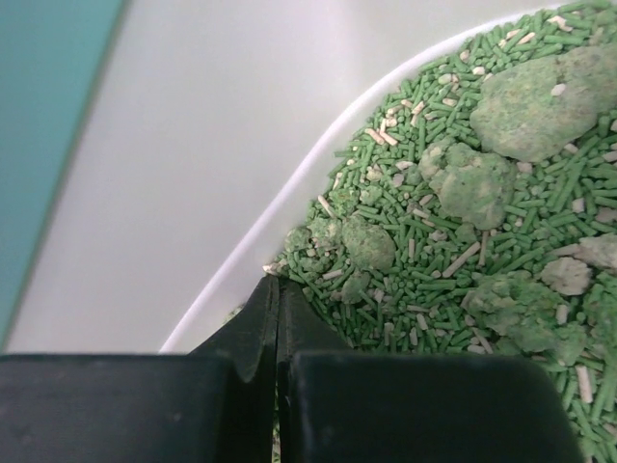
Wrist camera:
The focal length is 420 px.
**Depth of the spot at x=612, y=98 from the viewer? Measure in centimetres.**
Approximately 10 centimetres.

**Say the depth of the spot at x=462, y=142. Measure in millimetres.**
The spot at x=462, y=142 sits about 114 millimetres away.

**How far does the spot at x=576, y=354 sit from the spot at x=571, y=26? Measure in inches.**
3 inches or so.

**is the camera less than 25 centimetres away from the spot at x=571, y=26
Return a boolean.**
true

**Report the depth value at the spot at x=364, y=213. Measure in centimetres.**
12 centimetres or so.

